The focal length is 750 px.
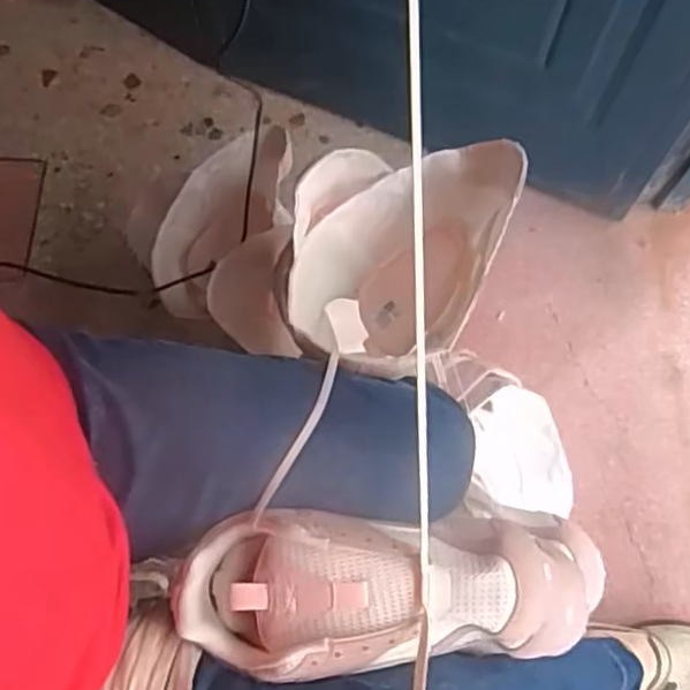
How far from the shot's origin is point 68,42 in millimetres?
1171

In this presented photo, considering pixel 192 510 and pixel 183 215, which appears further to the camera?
pixel 183 215

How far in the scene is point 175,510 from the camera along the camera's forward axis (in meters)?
0.495

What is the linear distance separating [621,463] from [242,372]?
0.619 metres

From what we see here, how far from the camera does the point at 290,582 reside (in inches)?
18.28

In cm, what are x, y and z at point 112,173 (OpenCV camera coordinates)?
(-32.7, -24.2, 107.1)

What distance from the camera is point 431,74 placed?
94.6cm

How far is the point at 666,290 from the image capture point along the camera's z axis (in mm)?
1024

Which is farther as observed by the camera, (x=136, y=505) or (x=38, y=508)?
(x=136, y=505)

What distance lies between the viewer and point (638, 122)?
0.880 m

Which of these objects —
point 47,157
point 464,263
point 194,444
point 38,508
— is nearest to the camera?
point 38,508

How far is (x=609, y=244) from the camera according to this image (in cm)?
103.1

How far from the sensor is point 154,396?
1.591 feet

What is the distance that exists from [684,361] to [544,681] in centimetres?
58.8

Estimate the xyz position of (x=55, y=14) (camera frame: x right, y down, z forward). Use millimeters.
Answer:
(-454, -520, 1196)

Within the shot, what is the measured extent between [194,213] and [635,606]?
0.682 metres

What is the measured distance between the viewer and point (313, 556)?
46.4cm

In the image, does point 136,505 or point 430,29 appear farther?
point 430,29

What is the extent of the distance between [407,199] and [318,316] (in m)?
0.121

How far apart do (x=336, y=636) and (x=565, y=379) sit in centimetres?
60.8

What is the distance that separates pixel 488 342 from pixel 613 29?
0.394 metres

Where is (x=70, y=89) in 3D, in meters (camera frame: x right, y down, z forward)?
(-0.410, -0.383, 1.140)

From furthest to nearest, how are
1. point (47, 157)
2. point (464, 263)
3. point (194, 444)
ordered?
point (47, 157), point (464, 263), point (194, 444)
